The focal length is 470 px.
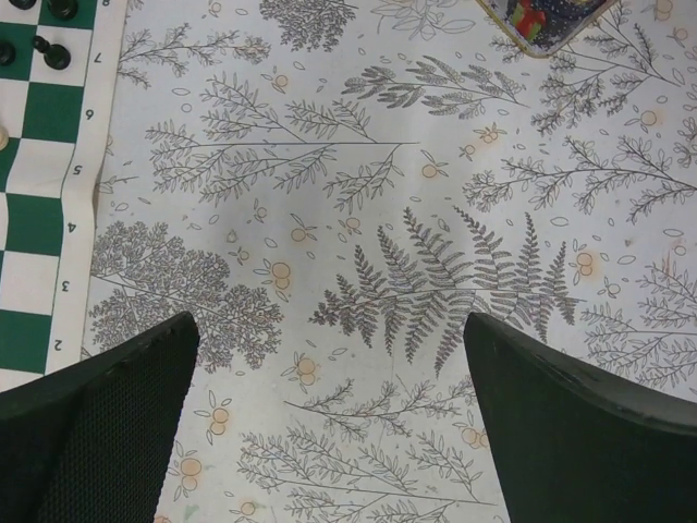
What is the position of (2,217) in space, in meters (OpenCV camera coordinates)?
(-0.220, -0.028, 0.290)

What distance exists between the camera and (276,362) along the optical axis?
28.2 centimetres

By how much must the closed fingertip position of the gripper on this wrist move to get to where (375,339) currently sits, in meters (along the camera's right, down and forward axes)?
(0.021, 0.027, 0.133)

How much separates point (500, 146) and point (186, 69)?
0.200 m

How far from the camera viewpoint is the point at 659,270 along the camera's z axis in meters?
0.281

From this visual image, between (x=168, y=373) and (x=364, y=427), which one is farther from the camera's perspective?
(x=364, y=427)

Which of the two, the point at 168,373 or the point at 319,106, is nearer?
the point at 168,373

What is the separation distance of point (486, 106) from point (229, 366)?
8.73 inches

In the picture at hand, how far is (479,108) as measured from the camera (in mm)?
288

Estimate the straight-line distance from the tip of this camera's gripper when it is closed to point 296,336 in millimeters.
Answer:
138

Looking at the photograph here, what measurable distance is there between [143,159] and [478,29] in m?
0.222

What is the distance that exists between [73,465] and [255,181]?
8.91 inches

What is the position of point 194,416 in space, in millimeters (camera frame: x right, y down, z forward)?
(-94, 94, 282)

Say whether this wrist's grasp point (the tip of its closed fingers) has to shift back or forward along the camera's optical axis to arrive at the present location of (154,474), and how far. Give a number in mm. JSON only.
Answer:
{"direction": "back", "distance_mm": 37}

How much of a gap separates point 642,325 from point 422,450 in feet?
0.489

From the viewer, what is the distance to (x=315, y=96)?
0.952 ft

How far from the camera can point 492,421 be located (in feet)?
0.414

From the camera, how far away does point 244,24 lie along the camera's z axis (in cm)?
29.4

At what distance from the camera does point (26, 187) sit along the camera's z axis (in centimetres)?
29.0

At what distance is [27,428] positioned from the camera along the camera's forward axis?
66 mm

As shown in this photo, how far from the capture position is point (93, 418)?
0.276ft

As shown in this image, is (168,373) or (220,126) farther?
(220,126)

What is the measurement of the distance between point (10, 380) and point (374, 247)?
24.2 centimetres

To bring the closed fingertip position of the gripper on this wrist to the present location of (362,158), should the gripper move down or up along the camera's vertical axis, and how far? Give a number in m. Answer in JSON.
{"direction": "up", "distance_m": 0.082}

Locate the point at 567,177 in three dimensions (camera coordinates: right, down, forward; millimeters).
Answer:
(131, -50, 285)
